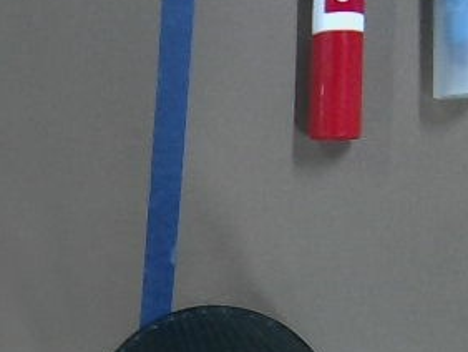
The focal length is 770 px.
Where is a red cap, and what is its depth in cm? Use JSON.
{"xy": [336, 103], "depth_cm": 22.9}
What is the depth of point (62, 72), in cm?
24.0
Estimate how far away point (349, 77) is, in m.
0.228
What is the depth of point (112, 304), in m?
0.249
